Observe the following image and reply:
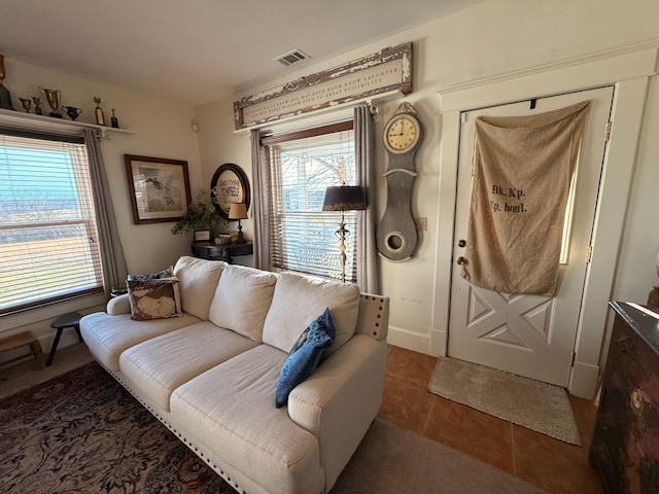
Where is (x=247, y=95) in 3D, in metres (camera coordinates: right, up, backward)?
(-0.97, 1.79, -3.21)

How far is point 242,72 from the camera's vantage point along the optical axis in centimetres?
280

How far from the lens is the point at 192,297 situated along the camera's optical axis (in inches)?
91.4

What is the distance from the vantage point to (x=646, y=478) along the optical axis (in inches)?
36.8

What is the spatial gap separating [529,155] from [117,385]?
3457mm

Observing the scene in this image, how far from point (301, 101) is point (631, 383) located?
301cm

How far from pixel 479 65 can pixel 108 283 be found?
4019 millimetres

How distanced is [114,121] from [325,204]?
2.60 meters

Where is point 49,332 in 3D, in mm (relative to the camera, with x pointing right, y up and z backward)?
(-2796, -860, -2721)

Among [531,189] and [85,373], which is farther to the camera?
[85,373]

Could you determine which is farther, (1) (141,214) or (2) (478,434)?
(1) (141,214)

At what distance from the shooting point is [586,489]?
130cm

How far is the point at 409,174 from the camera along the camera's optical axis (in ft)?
7.47

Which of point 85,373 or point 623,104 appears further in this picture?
point 85,373

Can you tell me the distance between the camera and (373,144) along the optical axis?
7.86 feet

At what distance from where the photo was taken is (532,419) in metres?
1.71

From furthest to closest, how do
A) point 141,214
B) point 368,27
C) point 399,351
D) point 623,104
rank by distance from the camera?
point 141,214
point 399,351
point 368,27
point 623,104

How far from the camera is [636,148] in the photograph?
5.19ft

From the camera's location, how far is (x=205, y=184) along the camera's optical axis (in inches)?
154

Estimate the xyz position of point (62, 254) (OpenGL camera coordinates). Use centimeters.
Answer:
(-273, -8, -278)

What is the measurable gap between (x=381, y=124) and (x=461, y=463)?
2.44 meters

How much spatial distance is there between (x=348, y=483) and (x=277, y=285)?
1.15 metres

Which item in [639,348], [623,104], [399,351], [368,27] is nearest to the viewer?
[639,348]
